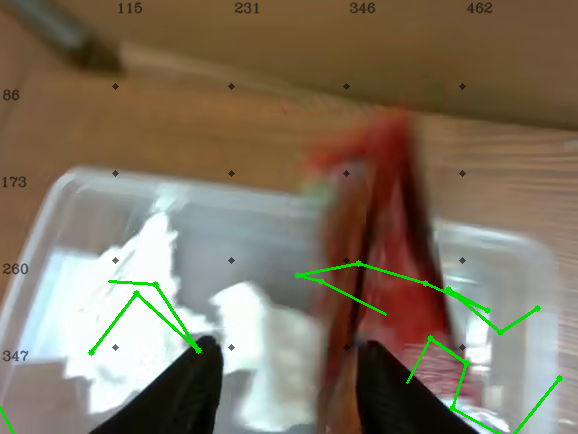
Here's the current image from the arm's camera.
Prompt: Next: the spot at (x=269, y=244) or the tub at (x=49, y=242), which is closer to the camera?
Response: The tub at (x=49, y=242)

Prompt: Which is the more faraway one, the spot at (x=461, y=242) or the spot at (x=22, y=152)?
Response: The spot at (x=22, y=152)

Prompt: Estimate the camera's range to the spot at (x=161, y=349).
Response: 319 millimetres

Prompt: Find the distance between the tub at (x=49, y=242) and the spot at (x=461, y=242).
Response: 305 millimetres

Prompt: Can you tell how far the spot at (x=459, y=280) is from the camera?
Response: 291 millimetres

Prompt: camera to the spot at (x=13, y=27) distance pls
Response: 456 millimetres

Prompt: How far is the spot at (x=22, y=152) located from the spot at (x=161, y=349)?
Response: 315 millimetres

